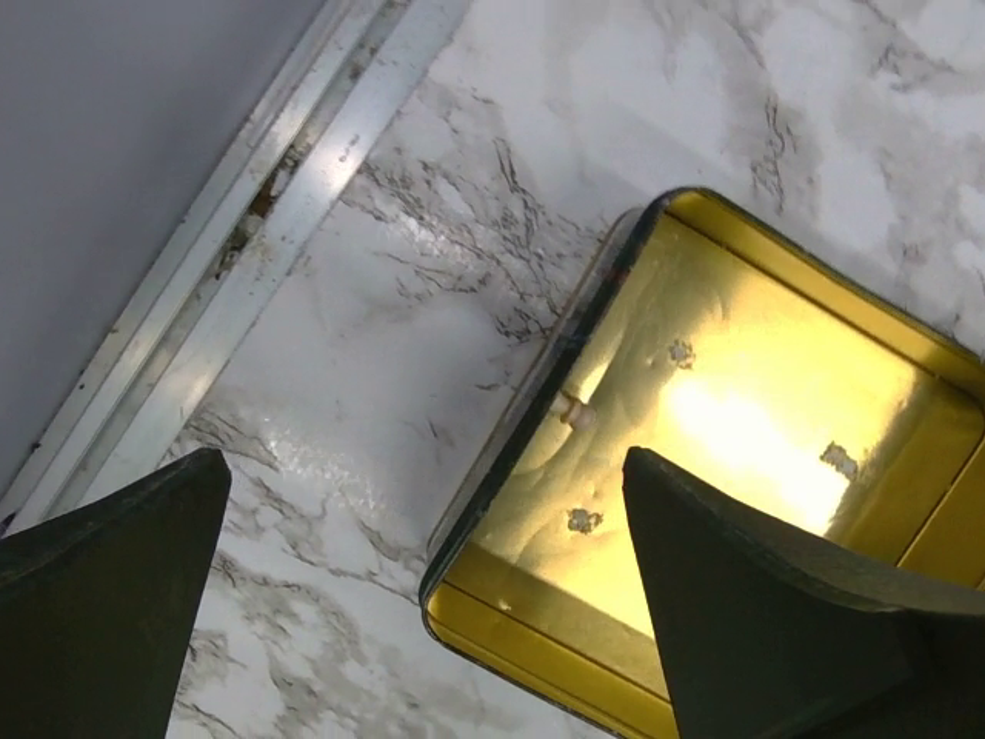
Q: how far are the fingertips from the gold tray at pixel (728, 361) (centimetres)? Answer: 16.2 cm
